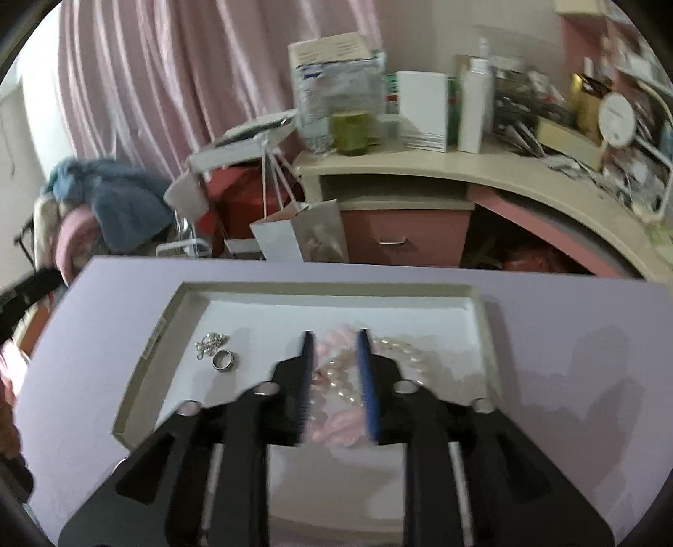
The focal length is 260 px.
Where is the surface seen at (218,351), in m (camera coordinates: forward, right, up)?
(0.213, -0.107, -0.071)

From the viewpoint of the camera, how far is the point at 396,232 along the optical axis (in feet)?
1.988

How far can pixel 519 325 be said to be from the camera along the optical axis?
0.610 feet

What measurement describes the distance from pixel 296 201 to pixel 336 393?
1.506ft

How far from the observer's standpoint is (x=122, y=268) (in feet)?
1.160

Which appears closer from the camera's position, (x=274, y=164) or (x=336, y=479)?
(x=336, y=479)

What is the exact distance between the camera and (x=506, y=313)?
198mm

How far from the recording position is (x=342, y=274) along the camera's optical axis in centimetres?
26.4

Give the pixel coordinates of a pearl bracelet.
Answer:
(400, 354)

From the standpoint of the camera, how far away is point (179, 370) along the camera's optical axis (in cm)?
20.3

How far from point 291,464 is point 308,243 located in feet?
1.479

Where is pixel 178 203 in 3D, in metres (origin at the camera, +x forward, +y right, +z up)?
(0.494, -0.357, 0.160)

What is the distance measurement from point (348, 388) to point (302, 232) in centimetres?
40.1

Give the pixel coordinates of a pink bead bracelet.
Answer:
(335,425)

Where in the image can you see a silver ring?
[223, 361]

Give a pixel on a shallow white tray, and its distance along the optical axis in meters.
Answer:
(168,320), 0.225 meters

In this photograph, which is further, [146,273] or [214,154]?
[214,154]

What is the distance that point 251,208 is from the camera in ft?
1.880

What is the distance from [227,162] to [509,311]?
1.815 ft

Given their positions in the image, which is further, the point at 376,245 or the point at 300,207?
the point at 376,245

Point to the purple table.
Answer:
(568, 358)

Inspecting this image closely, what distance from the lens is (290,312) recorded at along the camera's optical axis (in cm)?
23.5
